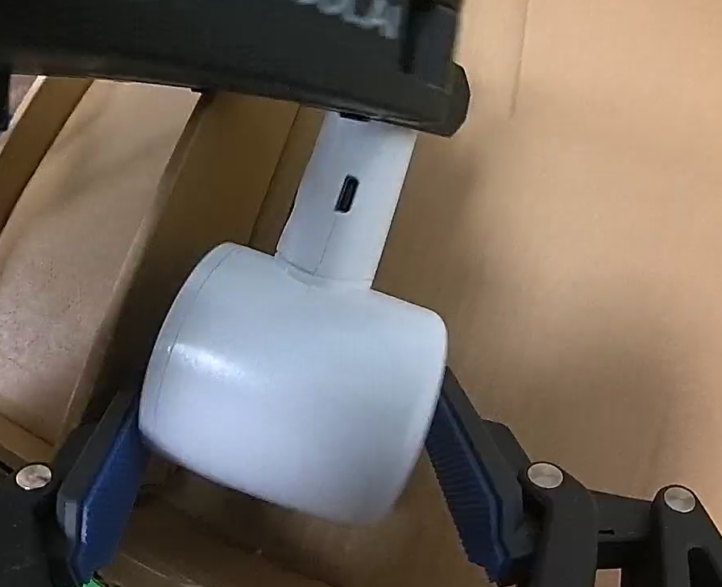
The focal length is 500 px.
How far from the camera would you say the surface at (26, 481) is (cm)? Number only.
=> 7.2
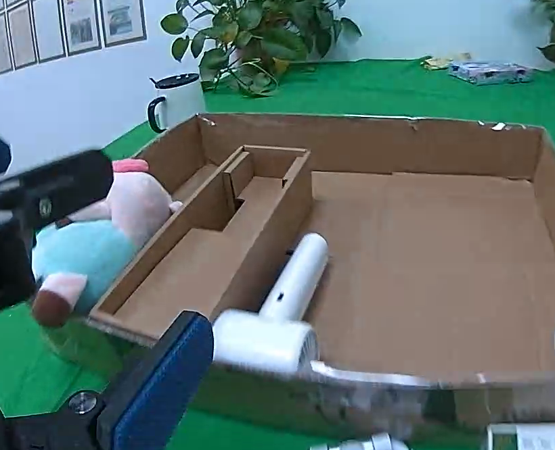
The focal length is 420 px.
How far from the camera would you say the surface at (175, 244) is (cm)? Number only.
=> 34.1
